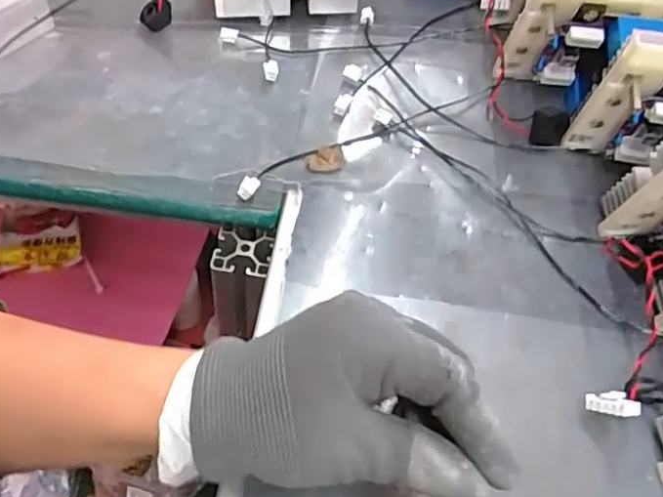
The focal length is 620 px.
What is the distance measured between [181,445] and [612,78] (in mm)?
326

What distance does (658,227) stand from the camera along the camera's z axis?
1.288 feet

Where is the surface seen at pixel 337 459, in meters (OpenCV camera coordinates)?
(0.002, 0.080, 0.241)

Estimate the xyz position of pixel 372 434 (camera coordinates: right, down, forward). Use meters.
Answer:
(0.015, 0.069, 0.239)

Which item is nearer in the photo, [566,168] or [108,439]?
[108,439]

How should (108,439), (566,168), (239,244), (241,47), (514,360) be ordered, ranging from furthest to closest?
(241,47) → (566,168) → (239,244) → (514,360) → (108,439)

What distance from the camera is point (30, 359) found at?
28.8 centimetres

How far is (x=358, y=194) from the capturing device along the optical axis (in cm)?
41.4

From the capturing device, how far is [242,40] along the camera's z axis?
50.5 centimetres

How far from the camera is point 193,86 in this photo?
1.537 feet

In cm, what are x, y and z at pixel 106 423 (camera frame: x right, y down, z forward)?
(-9.9, 7.7, 27.1)

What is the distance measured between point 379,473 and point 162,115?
1.021 feet

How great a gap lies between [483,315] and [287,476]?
169 millimetres

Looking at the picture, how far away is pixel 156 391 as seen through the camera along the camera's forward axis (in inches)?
10.33

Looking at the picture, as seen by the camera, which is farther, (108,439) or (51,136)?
(51,136)

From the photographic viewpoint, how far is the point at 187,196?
1.331ft

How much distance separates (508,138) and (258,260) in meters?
0.205

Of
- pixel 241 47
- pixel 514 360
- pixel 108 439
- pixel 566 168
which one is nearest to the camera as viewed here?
pixel 108 439

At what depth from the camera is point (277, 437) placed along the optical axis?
24.2cm

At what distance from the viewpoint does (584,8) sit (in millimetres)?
412

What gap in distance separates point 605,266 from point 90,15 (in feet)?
1.504

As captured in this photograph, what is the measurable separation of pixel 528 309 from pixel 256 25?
1.076ft

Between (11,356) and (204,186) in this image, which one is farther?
(204,186)
